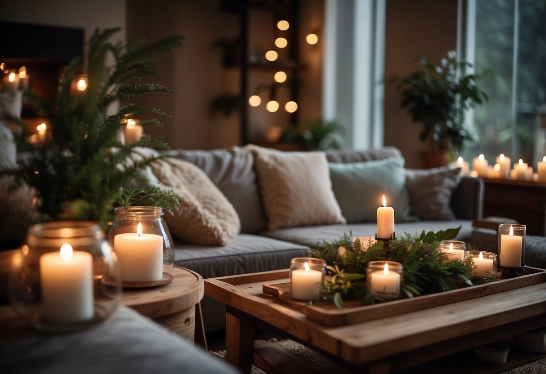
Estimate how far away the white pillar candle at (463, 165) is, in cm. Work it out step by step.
Endpoints: (458, 156), (468, 175)
Physical size ~ 15.9 cm
Size in pixels = sqrt((468 - 458)**2 + (175 - 156)**2) = 21 px
Focal length ~ 530 px
Depth = focal length * physical size / size in pixels = 530 * 15.9 / 21 = 401.3 cm
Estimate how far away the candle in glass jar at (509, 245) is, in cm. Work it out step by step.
Endpoints: (511, 224), (510, 267)
Physical size ~ 14.6 cm
Size in pixels = sqrt((511 - 510)**2 + (267 - 224)**2) = 43 px
Depth = focal length * physical size / size in pixels = 530 * 14.6 / 43 = 180.0 cm
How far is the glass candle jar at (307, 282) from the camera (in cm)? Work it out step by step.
Endpoints: (307, 257), (307, 301)
Physical size ~ 11.8 cm
Size in pixels = 301 - 257 = 44 px
Depth = focal length * physical size / size in pixels = 530 * 11.8 / 44 = 142.1 cm
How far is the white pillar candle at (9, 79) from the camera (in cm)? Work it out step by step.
Endpoints: (9, 70), (9, 90)
Physical size ~ 15.7 cm
Size in pixels = 90 - 70 = 20 px
Depth = focal length * physical size / size in pixels = 530 * 15.7 / 20 = 416.1 cm
